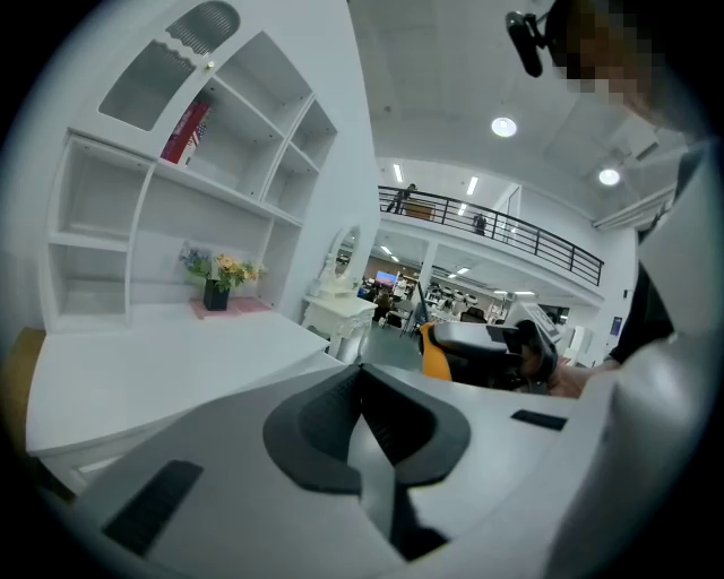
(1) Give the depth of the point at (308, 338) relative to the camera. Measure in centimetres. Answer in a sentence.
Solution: The point at (308, 338) appears at a camera distance of 77.2 cm.
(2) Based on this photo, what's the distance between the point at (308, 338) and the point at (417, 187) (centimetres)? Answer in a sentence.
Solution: The point at (308, 338) and the point at (417, 187) are 595.8 cm apart.
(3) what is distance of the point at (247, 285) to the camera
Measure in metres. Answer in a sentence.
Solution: Relative to the camera, the point at (247, 285) sits at a depth of 0.926 m.
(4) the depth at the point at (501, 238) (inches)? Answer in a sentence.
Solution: The depth of the point at (501, 238) is 138.4 in.
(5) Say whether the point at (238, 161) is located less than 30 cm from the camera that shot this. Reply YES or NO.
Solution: NO.
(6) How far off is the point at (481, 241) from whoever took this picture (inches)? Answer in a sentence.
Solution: From the lens, the point at (481, 241) is about 137.6 in away.
